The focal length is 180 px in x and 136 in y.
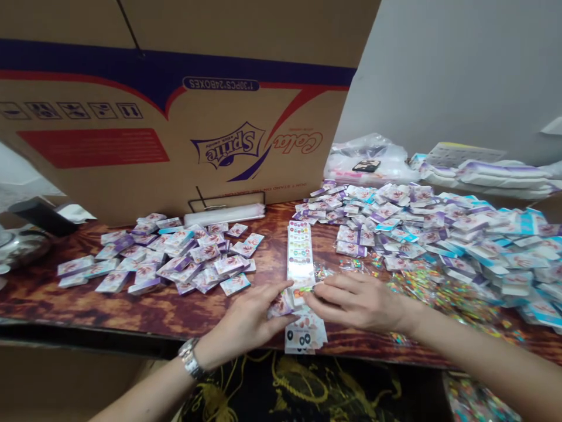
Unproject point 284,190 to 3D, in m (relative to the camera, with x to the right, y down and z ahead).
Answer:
(0.014, -0.096, 0.647)

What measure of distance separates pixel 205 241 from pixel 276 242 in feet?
0.66

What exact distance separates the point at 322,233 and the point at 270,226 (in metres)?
0.17

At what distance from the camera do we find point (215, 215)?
0.58m

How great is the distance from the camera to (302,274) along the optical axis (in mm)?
419

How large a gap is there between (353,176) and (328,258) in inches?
15.92

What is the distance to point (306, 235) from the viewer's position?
511 mm

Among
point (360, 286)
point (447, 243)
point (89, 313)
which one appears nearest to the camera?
point (360, 286)

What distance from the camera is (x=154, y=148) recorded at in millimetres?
395

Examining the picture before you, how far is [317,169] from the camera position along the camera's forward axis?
24.35 inches

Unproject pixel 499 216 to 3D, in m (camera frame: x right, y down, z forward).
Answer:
(0.589, 0.022, 0.487)

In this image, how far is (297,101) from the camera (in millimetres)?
414

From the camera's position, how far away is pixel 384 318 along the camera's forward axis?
0.20 metres

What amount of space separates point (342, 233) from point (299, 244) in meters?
0.17

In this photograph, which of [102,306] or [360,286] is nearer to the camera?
[360,286]

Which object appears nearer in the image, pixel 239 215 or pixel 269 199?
pixel 239 215

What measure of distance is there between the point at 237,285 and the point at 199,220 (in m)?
0.28

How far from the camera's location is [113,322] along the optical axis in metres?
0.37

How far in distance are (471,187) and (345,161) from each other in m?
0.44

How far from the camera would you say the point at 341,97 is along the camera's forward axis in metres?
0.44

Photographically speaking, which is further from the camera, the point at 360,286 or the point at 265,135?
the point at 265,135

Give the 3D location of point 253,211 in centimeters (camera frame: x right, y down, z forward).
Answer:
(-9.2, 0.4, 60.7)

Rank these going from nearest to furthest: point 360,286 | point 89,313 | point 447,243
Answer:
point 360,286 → point 89,313 → point 447,243
